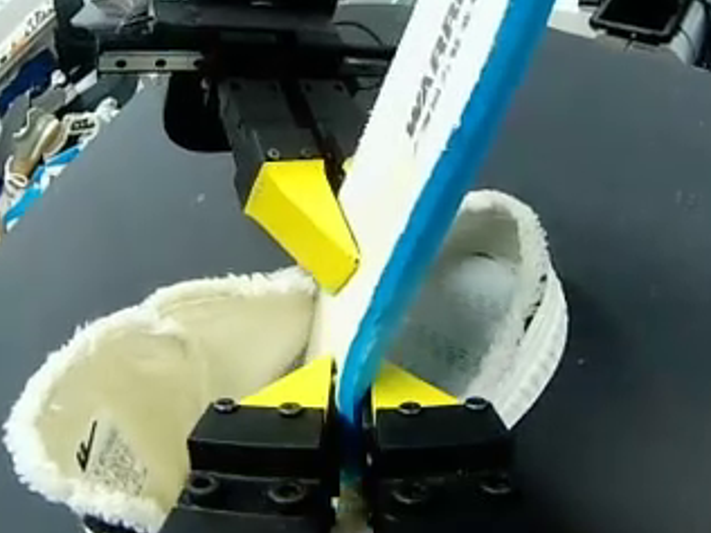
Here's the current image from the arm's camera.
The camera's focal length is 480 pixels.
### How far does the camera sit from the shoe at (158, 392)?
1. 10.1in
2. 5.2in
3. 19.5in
2

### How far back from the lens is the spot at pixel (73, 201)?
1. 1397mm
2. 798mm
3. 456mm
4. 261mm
3

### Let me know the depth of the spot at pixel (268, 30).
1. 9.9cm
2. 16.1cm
2

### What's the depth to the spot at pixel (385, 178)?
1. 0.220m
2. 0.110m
2

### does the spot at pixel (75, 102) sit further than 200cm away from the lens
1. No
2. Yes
1

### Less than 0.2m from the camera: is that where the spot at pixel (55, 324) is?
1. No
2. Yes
1

